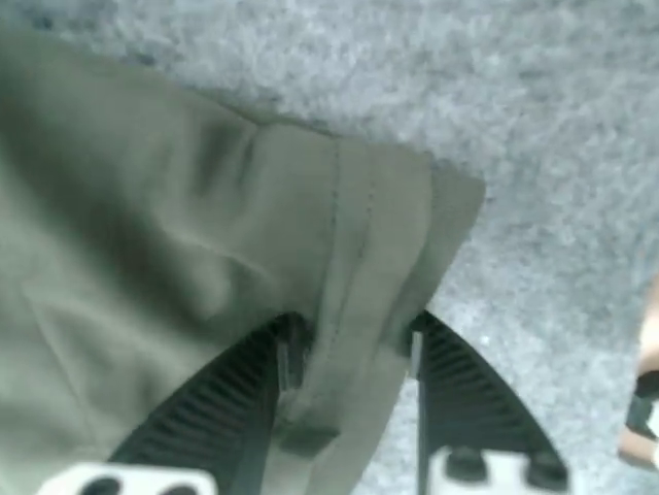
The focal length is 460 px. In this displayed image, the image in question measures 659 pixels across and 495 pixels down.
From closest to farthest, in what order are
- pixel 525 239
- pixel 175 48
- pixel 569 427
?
pixel 175 48, pixel 525 239, pixel 569 427

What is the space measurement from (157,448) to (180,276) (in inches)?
1.51

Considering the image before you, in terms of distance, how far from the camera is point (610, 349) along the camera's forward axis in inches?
4.95

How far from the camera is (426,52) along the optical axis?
0.092m

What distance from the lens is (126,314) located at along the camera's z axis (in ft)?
0.355

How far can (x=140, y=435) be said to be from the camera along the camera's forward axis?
84mm

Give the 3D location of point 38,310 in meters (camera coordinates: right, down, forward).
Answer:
(-0.068, 0.015, 0.110)

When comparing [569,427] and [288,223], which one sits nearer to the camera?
[288,223]

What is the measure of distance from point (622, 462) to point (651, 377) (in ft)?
0.115

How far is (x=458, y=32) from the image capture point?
3.55 inches

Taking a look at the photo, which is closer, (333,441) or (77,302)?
(77,302)

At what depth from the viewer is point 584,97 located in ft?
0.317

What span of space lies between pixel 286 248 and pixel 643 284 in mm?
90

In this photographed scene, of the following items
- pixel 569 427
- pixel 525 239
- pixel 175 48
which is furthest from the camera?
pixel 569 427

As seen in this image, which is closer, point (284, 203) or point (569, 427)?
point (284, 203)

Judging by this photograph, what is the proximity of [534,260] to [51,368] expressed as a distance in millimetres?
123

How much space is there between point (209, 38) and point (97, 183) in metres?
0.038

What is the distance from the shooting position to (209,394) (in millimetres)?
96

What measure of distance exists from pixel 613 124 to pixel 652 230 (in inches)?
1.16

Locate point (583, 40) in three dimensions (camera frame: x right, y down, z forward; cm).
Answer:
(5.0, -4.1, 9.1)

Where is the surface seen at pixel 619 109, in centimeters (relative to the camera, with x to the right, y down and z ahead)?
(6.1, -2.9, 9.8)

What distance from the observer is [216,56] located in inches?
3.52

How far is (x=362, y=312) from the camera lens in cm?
10.8
